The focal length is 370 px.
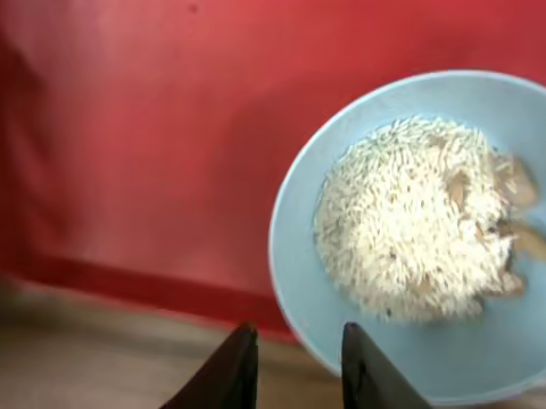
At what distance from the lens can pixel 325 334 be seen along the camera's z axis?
0.150m

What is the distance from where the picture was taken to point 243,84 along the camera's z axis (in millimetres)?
168

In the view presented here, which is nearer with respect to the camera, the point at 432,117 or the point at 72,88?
the point at 432,117

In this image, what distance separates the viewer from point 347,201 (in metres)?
0.164

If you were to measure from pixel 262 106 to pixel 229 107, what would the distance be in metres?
0.016

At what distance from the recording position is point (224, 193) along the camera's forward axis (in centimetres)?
18.1

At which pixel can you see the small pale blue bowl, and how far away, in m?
(456, 233), 0.155 m

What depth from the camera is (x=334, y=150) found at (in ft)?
0.510

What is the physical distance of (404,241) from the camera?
0.161m

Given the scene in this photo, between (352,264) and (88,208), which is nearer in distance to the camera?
(352,264)

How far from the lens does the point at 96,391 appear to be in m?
0.225

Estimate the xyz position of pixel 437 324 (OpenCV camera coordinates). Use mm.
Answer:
(74, 54, 162)

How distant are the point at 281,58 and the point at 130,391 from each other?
202mm

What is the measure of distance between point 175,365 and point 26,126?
0.147m

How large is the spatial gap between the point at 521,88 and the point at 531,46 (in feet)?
0.126

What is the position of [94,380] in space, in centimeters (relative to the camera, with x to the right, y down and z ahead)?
(-10.4, 10.3, 22.3)

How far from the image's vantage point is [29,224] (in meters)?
0.206
